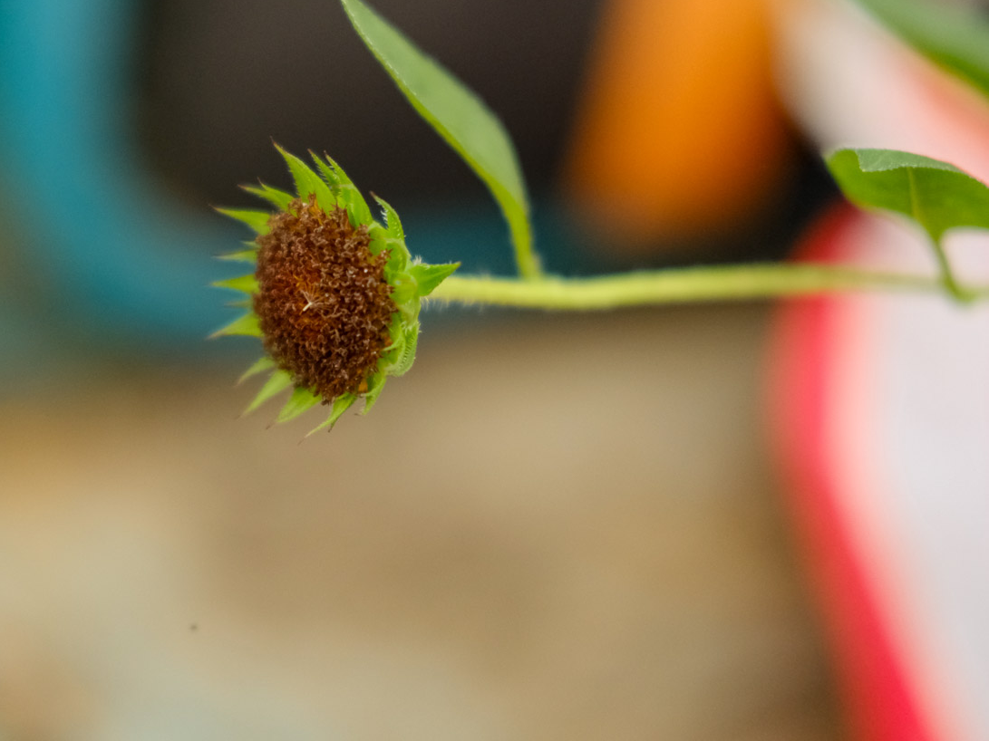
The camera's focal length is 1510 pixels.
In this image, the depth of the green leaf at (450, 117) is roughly 167 mm.
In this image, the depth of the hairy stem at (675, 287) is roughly 169 mm.
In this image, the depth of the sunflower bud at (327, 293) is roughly 143 mm.
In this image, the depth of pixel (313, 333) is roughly 142 mm.
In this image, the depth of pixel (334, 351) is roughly 142 mm.
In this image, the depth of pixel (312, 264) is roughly 146 mm.
